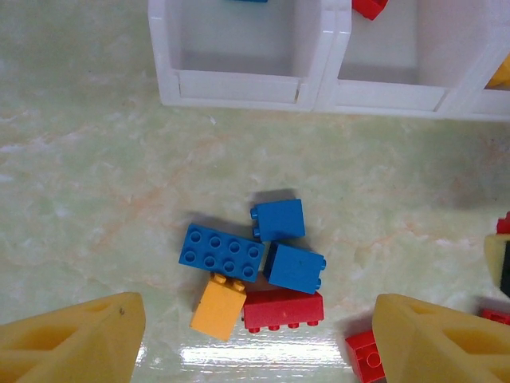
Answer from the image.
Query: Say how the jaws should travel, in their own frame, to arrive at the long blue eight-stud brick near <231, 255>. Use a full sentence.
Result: Move the gripper 23 mm to the left, 96 mm down and 127 mm forward.
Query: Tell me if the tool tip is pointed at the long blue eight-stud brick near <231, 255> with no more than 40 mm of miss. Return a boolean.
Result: False
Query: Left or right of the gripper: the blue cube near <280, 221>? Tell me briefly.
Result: Looks like right.
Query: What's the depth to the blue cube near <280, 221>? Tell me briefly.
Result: I'd estimate 263 mm.
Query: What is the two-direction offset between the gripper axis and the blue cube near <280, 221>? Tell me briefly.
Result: Go 18 mm to the right and 78 mm down.
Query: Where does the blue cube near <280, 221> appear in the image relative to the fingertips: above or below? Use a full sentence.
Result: The blue cube near <280, 221> appears above the fingertips in the image.
